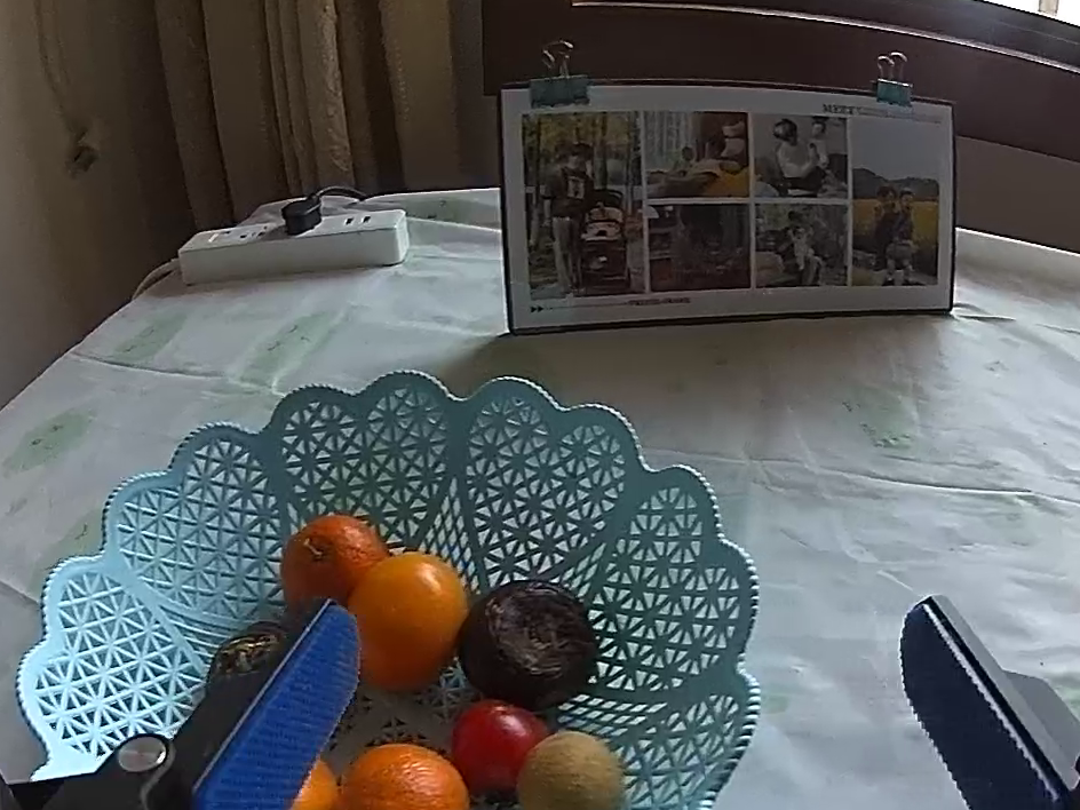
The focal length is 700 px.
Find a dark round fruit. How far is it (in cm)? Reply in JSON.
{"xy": [530, 644], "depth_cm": 19.6}
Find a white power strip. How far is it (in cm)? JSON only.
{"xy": [295, 244], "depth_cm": 47.3}
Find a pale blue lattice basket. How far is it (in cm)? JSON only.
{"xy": [518, 465], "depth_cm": 25.7}
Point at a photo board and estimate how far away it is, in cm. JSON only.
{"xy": [730, 204], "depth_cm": 40.2}
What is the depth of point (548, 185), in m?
0.383
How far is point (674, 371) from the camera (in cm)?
37.4
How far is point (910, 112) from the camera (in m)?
0.399
